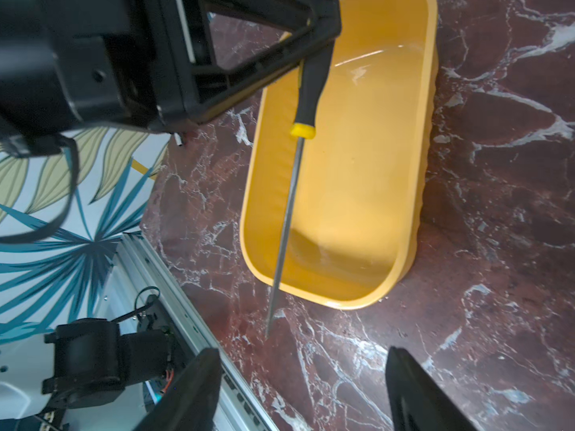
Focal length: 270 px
| estimated depth of the tray at pixel (343, 303) (inches) | 7.4 |
| forward gap from the gripper tips along the tool axis to the file at pixel (302, 130) (inches) | 3.1 |
| pre-approach end effector alignment for the file at pixel (302, 130) (inches; use signs: + is right and up) | (0.0, 2.3) |
| the tray at pixel (343, 303) left-right relation to gripper | right |
